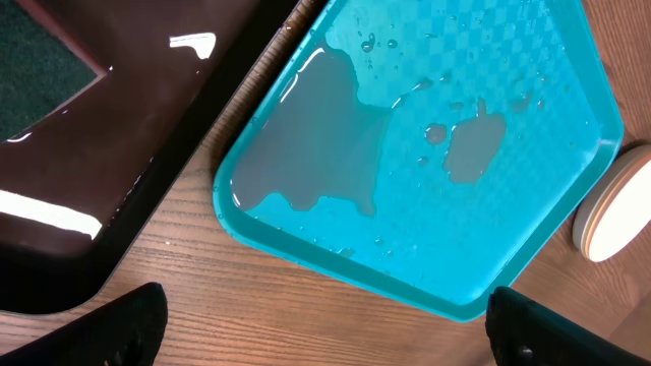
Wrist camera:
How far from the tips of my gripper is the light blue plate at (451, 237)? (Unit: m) 0.294
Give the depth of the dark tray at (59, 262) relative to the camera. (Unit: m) 0.193
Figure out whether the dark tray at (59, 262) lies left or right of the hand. left
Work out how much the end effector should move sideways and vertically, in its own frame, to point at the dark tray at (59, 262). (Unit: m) 0.157 to the left / 0.055 down
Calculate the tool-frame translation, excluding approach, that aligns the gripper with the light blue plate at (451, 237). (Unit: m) 0.135 to the right / 0.135 down
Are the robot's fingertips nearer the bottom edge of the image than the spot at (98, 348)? no
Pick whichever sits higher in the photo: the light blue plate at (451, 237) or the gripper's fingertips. the light blue plate at (451, 237)
